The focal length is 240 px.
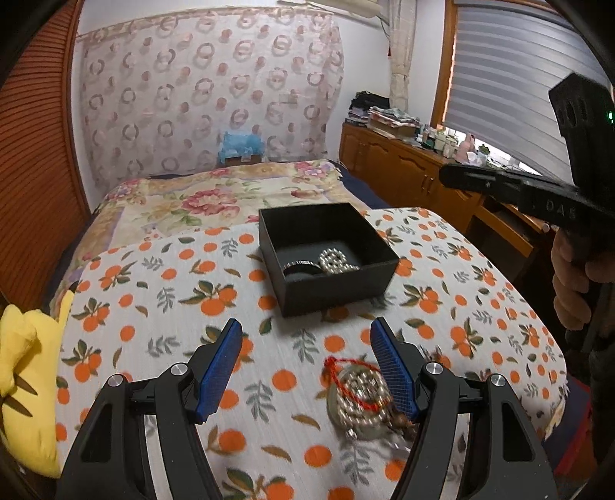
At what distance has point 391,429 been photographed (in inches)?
5.83

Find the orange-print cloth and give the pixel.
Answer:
(165, 308)

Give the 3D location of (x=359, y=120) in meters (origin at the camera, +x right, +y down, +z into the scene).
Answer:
(0.485, -1.308, 1.870)

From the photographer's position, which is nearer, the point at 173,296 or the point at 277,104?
the point at 173,296

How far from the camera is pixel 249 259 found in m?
0.300

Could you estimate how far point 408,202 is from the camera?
1.555 m

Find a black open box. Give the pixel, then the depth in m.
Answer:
[292,227], 0.313 m

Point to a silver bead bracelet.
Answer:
(335, 260)

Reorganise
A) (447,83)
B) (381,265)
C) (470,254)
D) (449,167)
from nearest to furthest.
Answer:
(449,167)
(381,265)
(470,254)
(447,83)

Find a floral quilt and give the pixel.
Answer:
[215, 200]

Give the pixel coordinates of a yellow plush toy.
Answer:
(19, 358)

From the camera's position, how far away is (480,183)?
123 mm

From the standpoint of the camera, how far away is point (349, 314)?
25.1 cm

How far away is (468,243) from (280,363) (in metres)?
0.425

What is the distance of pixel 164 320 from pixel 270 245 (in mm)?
142

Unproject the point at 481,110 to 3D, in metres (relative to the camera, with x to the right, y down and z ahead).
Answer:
(1.310, -1.136, 1.132)

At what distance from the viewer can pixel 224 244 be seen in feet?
1.040

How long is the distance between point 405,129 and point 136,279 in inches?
75.21

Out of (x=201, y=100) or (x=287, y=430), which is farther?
(x=201, y=100)

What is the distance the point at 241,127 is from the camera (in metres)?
1.735

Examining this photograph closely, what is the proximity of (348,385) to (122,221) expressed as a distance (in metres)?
1.050

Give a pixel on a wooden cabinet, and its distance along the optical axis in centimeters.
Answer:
(404, 169), 151.4 centimeters

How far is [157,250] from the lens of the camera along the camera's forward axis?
292mm
